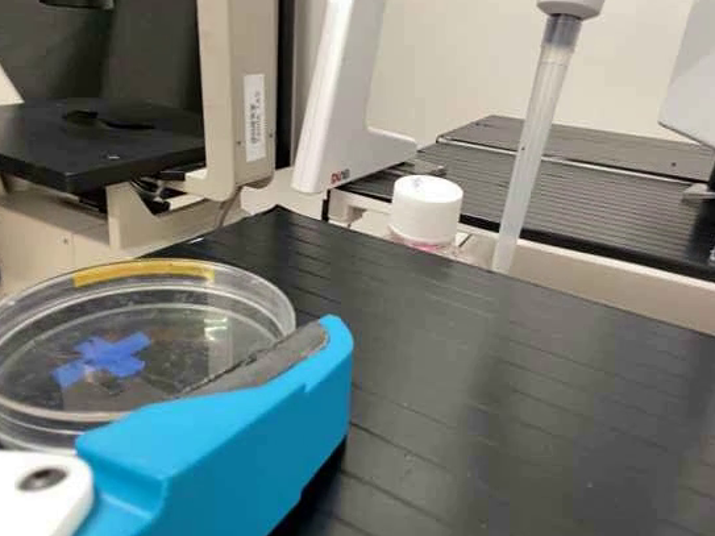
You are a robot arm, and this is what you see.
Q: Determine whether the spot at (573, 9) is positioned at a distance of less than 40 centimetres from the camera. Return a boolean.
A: true
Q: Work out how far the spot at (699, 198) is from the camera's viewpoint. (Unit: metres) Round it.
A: 0.48
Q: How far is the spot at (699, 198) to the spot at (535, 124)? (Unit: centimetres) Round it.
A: 25
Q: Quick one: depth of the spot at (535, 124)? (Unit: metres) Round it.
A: 0.32
